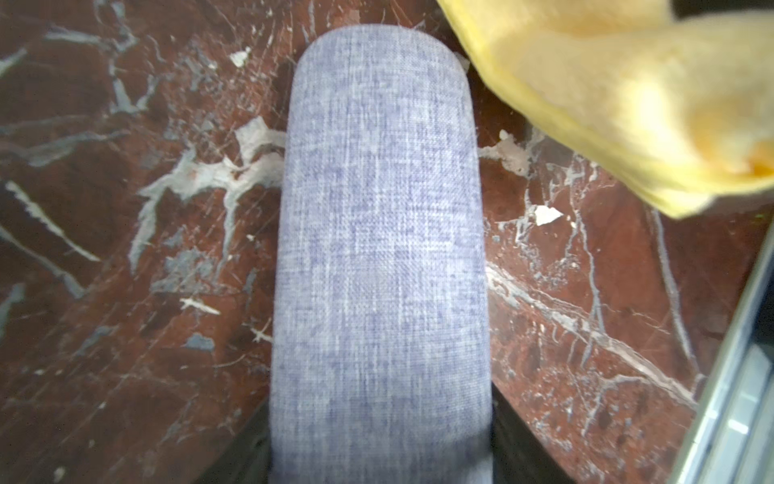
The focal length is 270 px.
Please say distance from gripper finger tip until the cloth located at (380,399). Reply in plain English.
From the fingertips, the distance to the cloth located at (380,399) comes to 0.033 metres.
